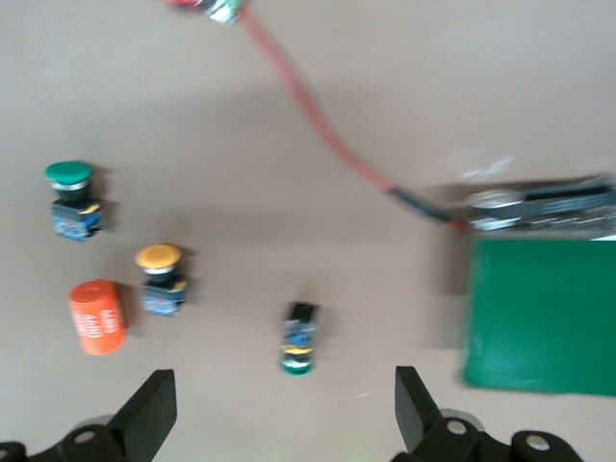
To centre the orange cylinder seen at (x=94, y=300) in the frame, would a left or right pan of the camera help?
Left

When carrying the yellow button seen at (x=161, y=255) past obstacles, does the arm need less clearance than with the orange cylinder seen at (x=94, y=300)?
Yes

